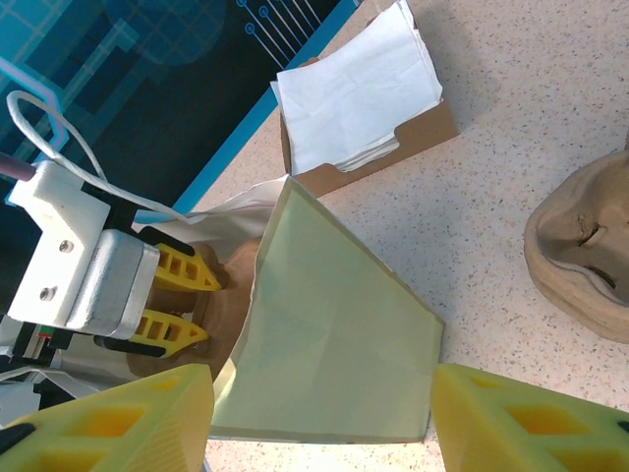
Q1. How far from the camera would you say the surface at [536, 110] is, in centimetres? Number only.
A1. 40.8

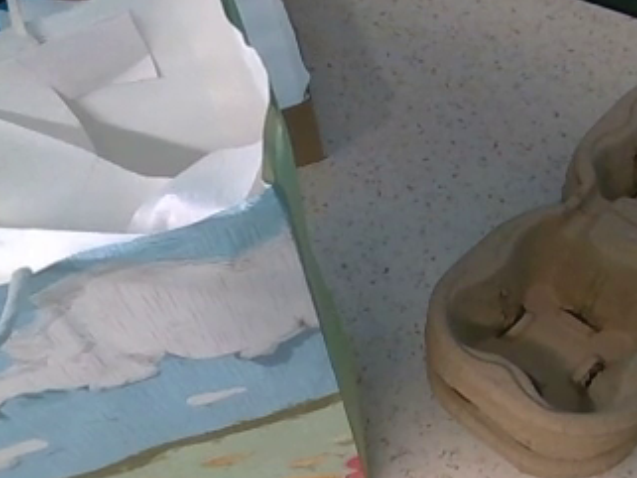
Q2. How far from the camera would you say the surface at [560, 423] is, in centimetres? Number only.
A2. 32.4

